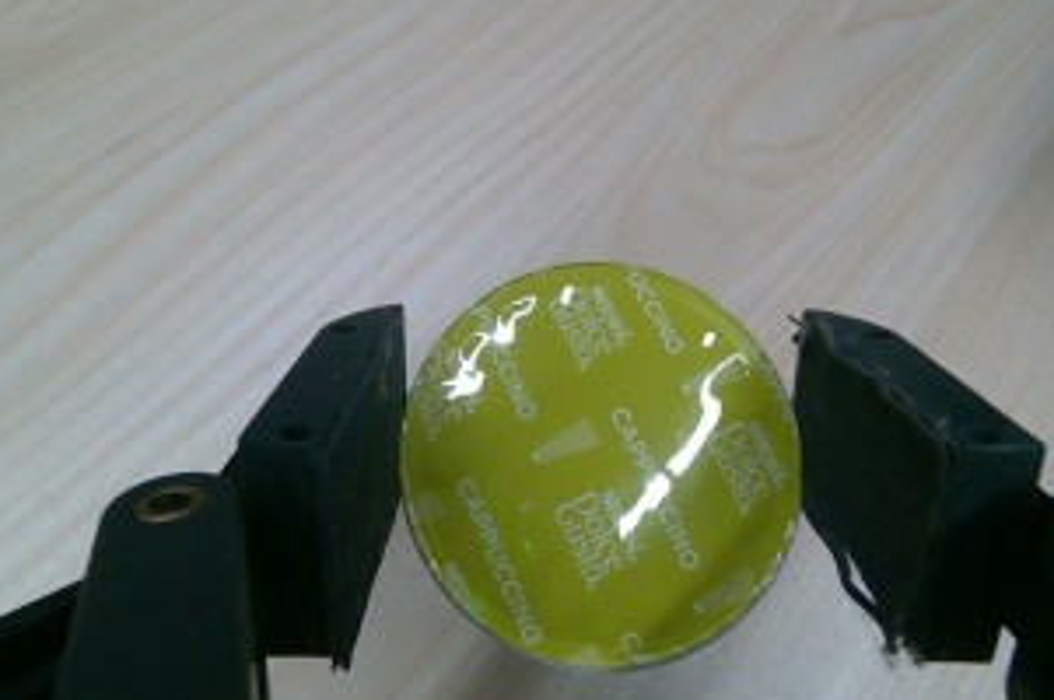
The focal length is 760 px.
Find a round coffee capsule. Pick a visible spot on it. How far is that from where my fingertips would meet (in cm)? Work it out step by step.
Where the fingertips would meet: pixel (604, 379), depth ≈ 11.4 cm
Round coffee capsule: pixel (604, 460), depth ≈ 9.3 cm
Ahead = object depth - fingertip depth = 9.3 - 11.4 = -2.1 cm
Right of the fingertips ≈ -0.2 cm
Down from the fingertips ≈ 0.9 cm
Distance = √(ahead² + right² + down²) = √((-2.1)² + (-0.2)² + 0.9²) = 2.3 cm
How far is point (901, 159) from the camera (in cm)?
22.3
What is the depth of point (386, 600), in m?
0.148
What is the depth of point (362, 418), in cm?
8.2
